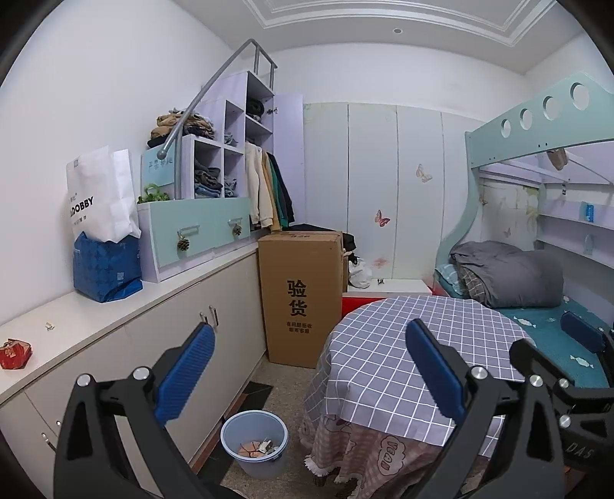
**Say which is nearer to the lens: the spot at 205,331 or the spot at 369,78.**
the spot at 205,331

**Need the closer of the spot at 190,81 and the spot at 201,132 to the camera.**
the spot at 201,132

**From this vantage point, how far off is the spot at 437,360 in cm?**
7.8 cm

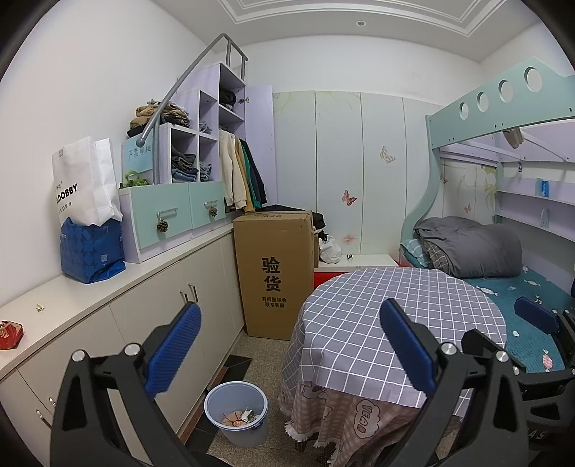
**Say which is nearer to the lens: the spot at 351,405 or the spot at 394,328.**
the spot at 394,328

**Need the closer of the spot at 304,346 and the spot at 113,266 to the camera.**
the spot at 304,346

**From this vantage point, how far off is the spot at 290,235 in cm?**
122.4 cm

